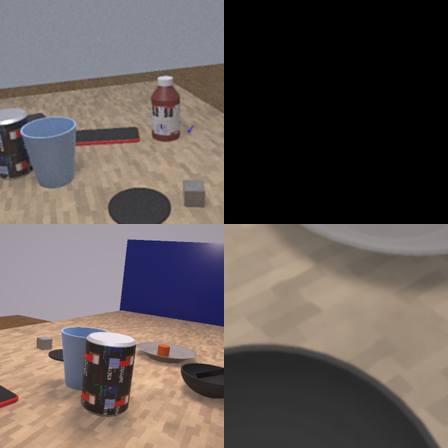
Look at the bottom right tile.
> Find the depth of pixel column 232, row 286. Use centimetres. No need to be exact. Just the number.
24
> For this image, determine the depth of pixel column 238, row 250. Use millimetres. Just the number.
258
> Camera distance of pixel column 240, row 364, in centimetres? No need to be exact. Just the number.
17
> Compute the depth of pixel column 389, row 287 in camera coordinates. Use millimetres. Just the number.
253
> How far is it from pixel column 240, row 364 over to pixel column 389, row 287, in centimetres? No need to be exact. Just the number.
11
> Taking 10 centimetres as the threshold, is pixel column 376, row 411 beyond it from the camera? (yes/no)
Yes.
